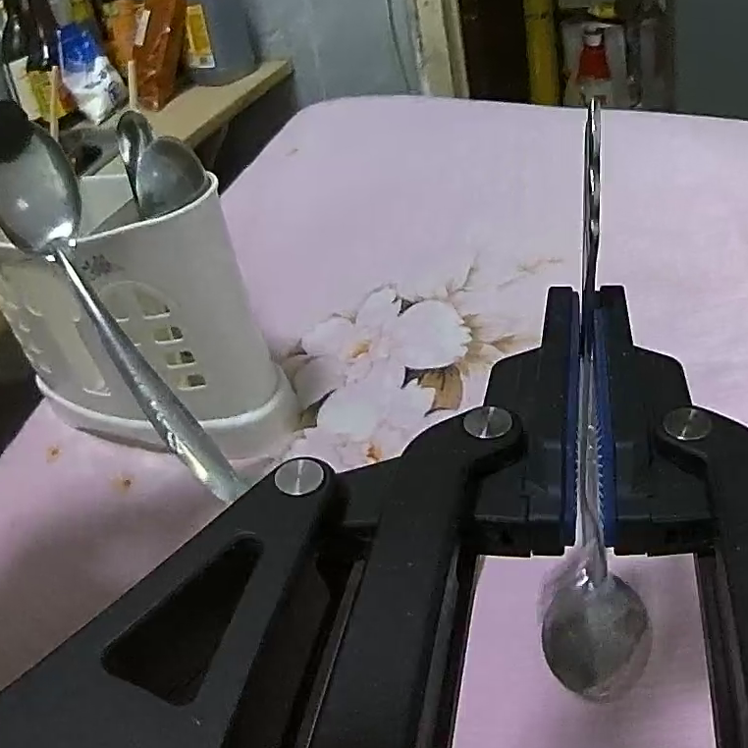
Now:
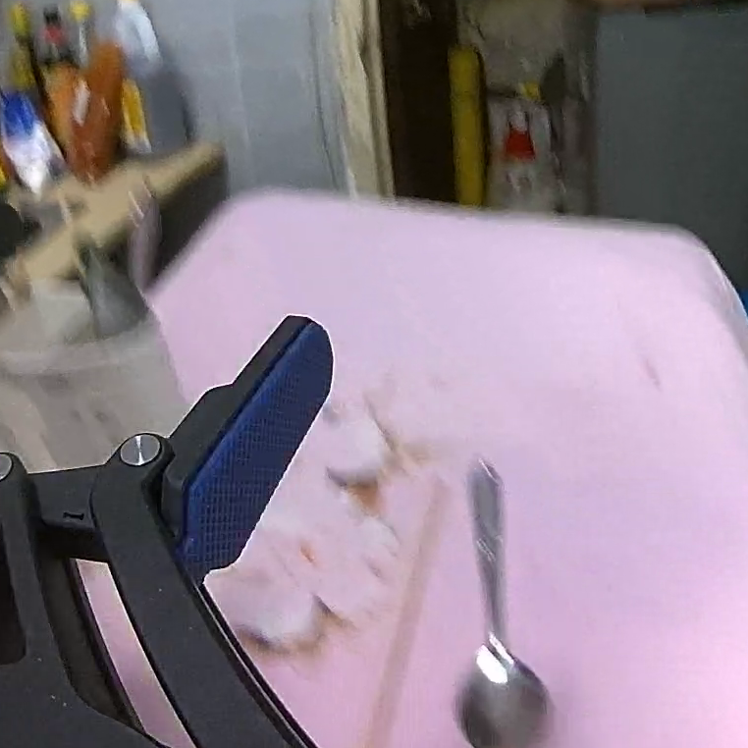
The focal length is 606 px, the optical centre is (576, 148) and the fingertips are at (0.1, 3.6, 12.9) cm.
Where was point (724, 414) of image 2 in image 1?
out of view
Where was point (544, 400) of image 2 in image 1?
[641, 283]
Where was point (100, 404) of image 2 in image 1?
[141, 281]
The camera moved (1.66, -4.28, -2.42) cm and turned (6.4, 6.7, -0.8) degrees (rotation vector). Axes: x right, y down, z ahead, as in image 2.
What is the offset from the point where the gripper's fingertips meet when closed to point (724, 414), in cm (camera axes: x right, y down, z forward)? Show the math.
In image 1: out of view, so can't triangulate
Depth by eye: about 33.5 cm
Right of the camera: about 9.1 cm
Down from the camera: about 16.2 cm
Offset = (right, down, depth) - fingertips = (9.1, 16.2, 33.5) - (0.1, 3.6, 12.9) = (9.0, 12.6, 20.6) cm
If I closed now, would that point be between the fingertips? no
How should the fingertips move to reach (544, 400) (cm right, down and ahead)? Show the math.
In image 1: (641, 283)
Lens distortion: too large to triangulate
Depth by eye: about 35.3 cm
Right of the camera: about -2.0 cm
Down from the camera: about 15.7 cm
Offset = (right, down, depth) - fingertips = (-2.0, 15.7, 35.3) - (0.1, 3.6, 12.9) = (-2.1, 12.1, 22.4) cm
If I closed now, would that point be between the fingertips? no
